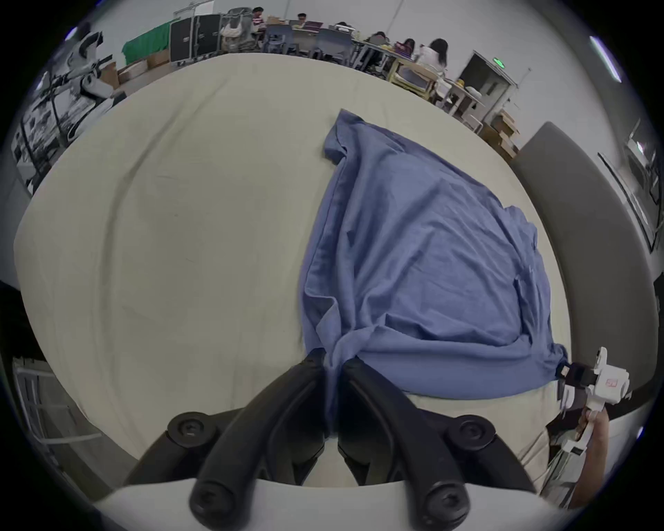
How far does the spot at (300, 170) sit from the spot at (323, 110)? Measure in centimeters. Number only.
23.4
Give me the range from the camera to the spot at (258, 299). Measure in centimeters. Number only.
17.6
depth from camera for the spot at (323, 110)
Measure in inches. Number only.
13.7
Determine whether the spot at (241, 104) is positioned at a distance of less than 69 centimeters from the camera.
Yep.
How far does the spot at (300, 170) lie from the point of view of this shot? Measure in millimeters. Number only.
250
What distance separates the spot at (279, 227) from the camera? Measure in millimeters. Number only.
209
